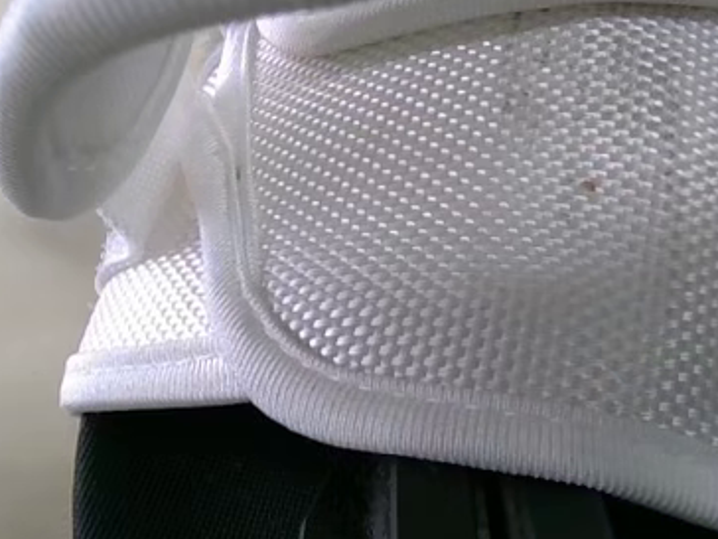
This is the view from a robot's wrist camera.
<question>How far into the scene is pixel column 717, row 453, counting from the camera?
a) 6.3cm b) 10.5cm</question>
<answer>a)</answer>
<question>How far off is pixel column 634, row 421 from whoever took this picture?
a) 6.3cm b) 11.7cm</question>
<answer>a)</answer>
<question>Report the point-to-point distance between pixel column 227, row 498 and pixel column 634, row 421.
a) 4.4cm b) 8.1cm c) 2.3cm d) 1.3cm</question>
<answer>a)</answer>
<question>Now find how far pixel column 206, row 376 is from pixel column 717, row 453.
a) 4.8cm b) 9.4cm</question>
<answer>a)</answer>
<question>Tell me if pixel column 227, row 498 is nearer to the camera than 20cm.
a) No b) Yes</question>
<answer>b)</answer>
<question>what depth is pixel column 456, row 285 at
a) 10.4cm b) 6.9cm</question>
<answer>b)</answer>
